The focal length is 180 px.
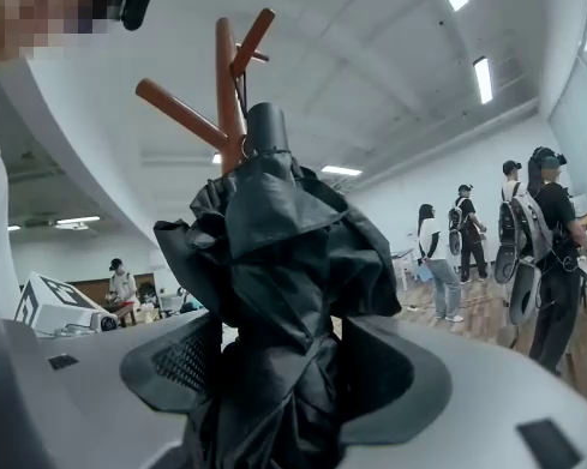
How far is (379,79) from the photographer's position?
262.8 centimetres

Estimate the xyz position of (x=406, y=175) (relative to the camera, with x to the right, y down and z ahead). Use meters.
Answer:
(3.398, -1.689, 4.829)

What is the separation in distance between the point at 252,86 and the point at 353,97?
2.06 m

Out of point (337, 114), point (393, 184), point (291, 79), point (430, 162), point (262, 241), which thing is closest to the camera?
point (262, 241)

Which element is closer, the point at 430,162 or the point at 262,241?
the point at 262,241

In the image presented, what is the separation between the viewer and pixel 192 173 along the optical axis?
3732 mm

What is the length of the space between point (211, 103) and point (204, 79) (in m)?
0.44

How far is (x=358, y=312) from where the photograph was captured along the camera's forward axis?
106 mm

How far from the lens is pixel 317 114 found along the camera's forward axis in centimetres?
332.1

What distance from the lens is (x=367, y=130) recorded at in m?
4.15

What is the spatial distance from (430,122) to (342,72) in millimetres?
2976

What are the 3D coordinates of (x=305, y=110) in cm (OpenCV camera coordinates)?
(28.6, -246.8, 315.8)

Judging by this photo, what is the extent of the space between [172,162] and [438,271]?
5076mm

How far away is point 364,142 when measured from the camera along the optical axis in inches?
182.39

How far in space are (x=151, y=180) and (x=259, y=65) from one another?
352.5 centimetres

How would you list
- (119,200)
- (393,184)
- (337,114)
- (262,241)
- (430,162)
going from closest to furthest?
(262,241)
(119,200)
(337,114)
(430,162)
(393,184)

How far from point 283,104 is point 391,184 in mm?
4093

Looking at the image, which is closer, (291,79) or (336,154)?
(291,79)

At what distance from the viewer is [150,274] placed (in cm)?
395.7

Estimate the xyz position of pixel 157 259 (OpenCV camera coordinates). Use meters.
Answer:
(-3.755, 0.771, 4.235)

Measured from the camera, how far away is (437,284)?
2.26m

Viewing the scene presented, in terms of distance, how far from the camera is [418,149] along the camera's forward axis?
4.11 meters

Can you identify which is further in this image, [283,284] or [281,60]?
[281,60]
